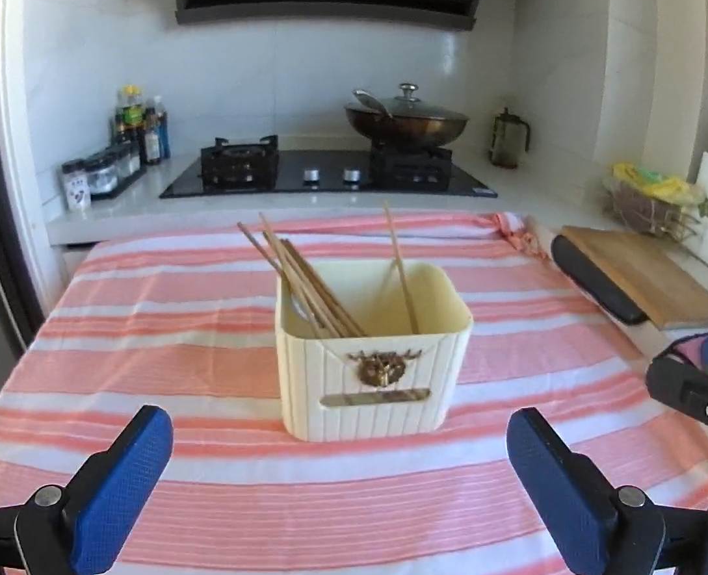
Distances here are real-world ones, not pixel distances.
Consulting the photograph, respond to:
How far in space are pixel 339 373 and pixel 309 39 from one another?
3.652ft

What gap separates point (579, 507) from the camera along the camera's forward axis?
0.066 metres

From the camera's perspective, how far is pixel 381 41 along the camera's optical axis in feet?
3.532

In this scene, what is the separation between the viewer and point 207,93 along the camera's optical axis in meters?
1.086

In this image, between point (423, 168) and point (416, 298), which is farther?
point (423, 168)

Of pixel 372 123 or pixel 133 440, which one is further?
pixel 372 123

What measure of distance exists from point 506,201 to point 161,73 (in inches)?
42.05

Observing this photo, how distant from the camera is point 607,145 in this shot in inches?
31.87

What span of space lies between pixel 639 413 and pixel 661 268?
0.330m

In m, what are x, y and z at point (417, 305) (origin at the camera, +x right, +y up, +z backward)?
(0.064, -0.018, -0.402)

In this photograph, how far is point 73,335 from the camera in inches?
17.76

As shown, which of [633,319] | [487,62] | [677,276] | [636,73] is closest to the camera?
[633,319]

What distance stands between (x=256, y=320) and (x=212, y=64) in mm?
957

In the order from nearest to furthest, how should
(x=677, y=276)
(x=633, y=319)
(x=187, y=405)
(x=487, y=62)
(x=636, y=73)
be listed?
(x=187, y=405)
(x=633, y=319)
(x=677, y=276)
(x=636, y=73)
(x=487, y=62)

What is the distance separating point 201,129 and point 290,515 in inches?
46.43

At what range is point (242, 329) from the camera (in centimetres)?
48.9

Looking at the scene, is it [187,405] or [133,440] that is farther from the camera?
[187,405]

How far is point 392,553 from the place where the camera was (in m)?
0.258

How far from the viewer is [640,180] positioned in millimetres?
748

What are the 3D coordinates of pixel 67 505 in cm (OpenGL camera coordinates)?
(-5.9, -4.5, -5.8)

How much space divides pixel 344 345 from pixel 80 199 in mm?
747

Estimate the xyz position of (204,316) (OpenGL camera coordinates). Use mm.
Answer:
(-198, -38, -507)

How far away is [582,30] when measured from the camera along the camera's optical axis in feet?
2.477
